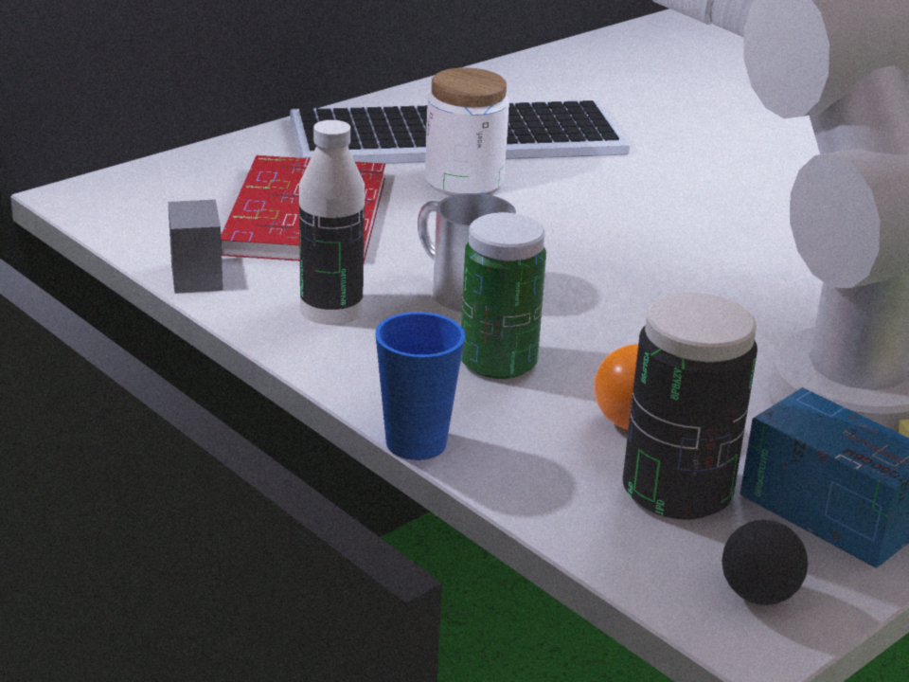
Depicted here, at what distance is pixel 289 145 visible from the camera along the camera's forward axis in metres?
1.687

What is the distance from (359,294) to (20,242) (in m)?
0.427

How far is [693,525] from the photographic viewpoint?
112.3 cm

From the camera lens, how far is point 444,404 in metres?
1.158

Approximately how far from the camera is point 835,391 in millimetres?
1224

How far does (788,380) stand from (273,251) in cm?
49.7

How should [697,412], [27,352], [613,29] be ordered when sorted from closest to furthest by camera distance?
[27,352]
[697,412]
[613,29]

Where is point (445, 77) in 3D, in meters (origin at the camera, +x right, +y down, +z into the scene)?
(-0.009, -0.266, 1.571)

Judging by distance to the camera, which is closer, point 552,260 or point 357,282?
point 357,282

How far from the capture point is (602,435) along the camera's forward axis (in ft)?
4.003

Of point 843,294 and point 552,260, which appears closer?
point 843,294

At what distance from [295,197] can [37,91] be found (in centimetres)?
27.3

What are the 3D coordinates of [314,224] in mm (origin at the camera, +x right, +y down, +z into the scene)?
(-117, -97, 1307)

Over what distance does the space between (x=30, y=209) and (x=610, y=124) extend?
63.8 centimetres

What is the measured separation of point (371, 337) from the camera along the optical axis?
133.6 centimetres

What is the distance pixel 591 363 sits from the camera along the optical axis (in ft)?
4.313

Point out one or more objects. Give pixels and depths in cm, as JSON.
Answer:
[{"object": "box", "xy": [830, 475], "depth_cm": 108.9}, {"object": "keyboard", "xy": [525, 135], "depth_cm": 169.4}]

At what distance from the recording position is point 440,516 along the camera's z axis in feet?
3.816
